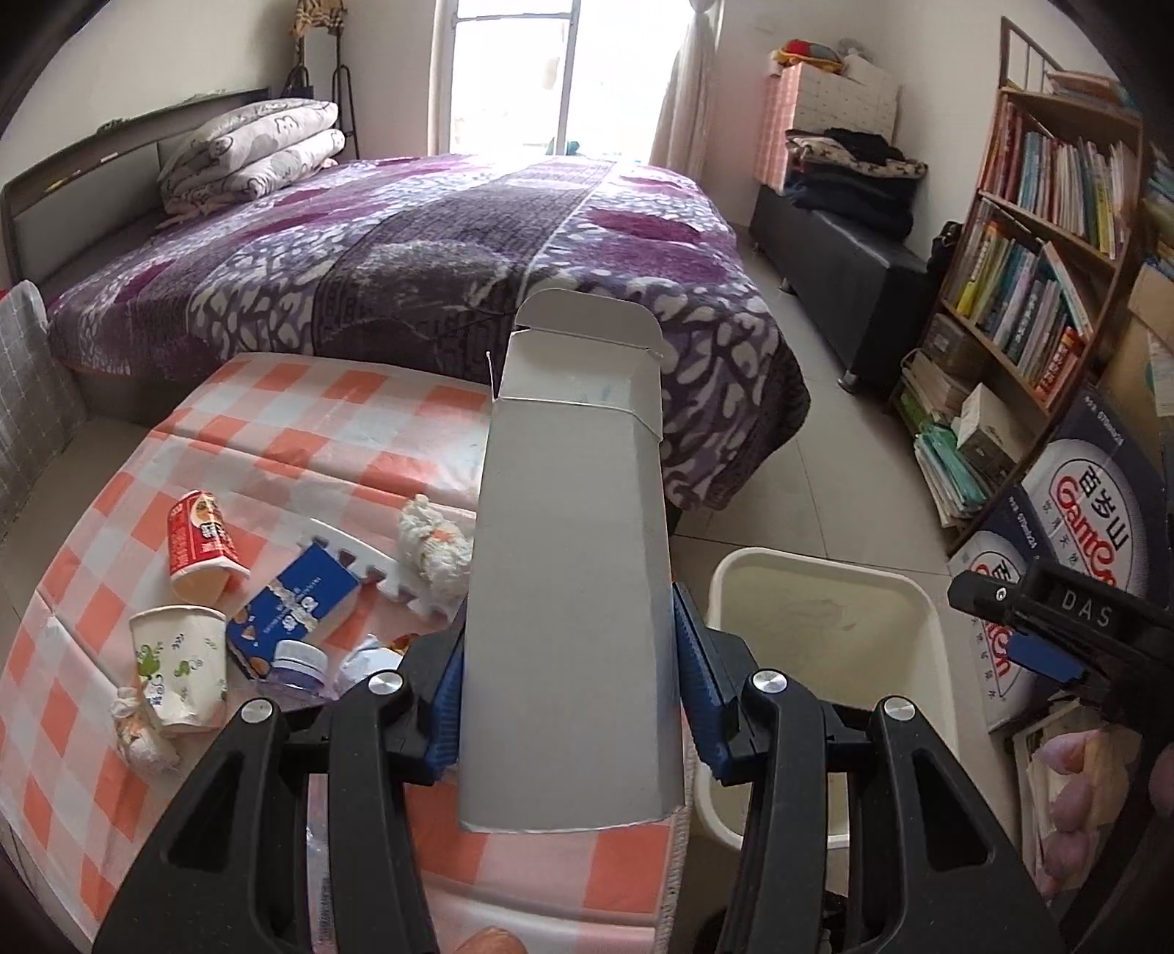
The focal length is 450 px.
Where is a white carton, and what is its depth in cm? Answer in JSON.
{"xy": [569, 704], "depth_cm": 8.5}
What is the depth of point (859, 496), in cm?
77.5
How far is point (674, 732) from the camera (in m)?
0.086
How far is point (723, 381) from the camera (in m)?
0.424
